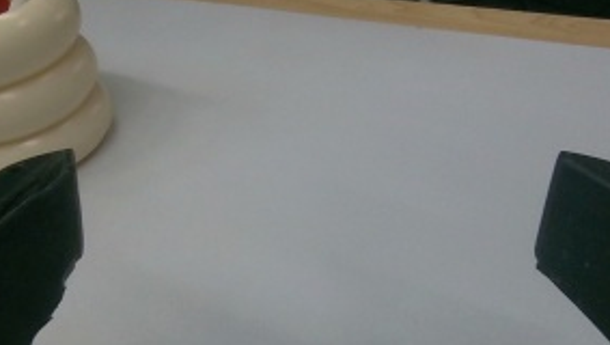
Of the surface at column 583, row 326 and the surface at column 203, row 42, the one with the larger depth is the surface at column 203, row 42.
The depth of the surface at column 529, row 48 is 35.9 cm.
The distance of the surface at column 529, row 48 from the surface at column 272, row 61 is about 19.1 cm.
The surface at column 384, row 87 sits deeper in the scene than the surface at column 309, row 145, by 4.4 cm.
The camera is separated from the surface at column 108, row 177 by 26.8 cm.
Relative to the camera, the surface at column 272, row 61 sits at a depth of 36.0 cm.
